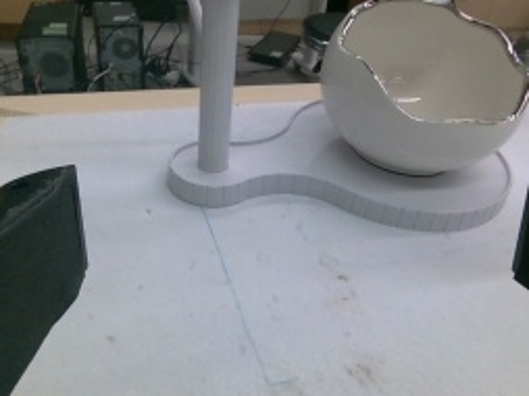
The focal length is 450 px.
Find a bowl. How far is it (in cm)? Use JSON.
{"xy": [427, 80], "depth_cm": 35.6}
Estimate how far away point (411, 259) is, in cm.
26.4
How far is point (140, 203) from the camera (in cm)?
28.4
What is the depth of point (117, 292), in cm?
22.3
